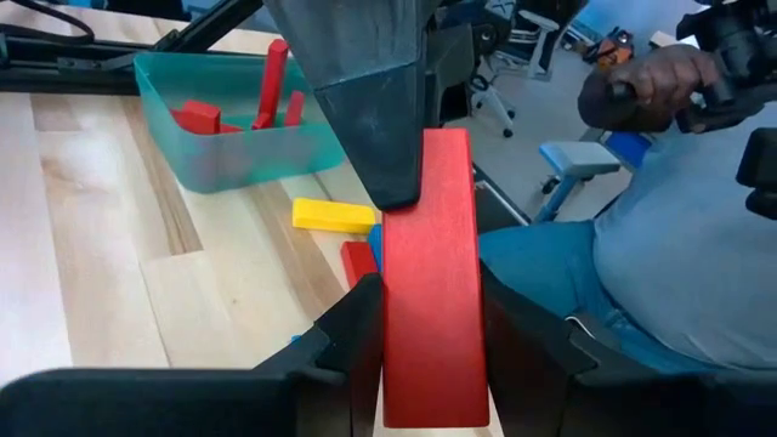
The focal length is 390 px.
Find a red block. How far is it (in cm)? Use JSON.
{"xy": [435, 384], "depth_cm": 9.1}
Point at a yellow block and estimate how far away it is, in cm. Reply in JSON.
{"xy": [319, 214], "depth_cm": 35.6}
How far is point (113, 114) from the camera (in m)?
0.367
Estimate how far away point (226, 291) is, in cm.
28.5
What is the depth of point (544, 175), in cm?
231.5
